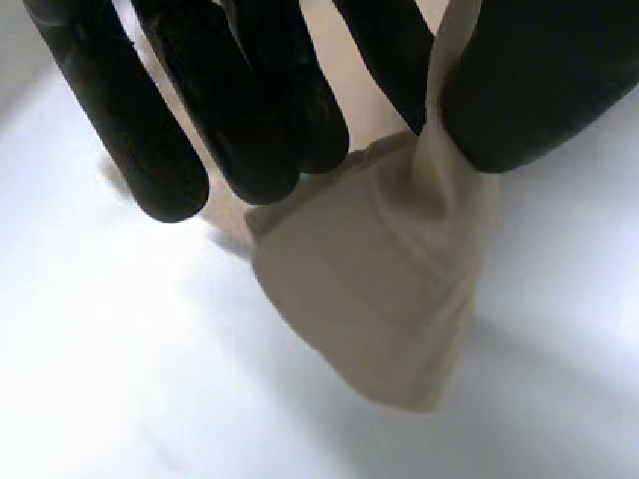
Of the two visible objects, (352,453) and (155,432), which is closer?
(352,453)

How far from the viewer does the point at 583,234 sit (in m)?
0.228

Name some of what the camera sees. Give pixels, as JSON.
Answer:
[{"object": "cloth", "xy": [375, 282]}]

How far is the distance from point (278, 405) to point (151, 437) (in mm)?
73

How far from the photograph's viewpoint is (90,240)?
1.397 ft

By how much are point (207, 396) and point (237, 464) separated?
4.0 centimetres

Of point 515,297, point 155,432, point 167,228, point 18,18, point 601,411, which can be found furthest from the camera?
point 18,18

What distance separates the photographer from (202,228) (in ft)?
1.183

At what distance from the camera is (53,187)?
51.5cm

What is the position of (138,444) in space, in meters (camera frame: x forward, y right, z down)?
(0.289, -0.086, 0.098)

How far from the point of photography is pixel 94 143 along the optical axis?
1.721ft

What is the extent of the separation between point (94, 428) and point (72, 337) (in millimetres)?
77

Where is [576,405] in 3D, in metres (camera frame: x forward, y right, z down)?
(0.197, 0.085, 0.055)

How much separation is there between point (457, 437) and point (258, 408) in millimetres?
92

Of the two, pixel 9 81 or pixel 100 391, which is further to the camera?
pixel 9 81

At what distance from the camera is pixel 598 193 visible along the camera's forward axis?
23.4 centimetres

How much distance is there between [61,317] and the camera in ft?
1.277

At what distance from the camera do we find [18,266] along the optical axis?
46.3 centimetres
